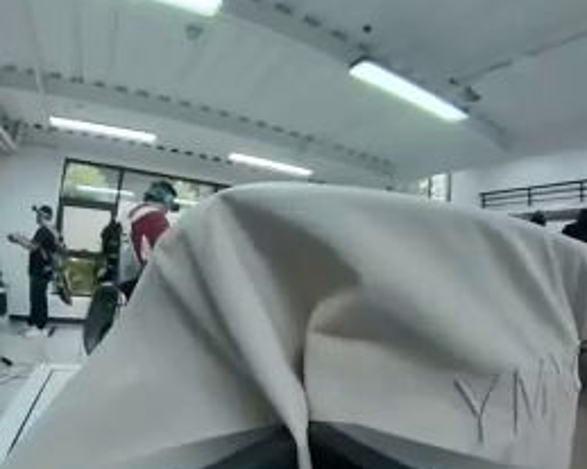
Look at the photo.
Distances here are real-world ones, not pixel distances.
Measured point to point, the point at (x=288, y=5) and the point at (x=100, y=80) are 2.30 m apart.
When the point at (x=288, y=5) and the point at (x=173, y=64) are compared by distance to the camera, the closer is the point at (x=288, y=5).
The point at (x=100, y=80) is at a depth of 3.28 m.
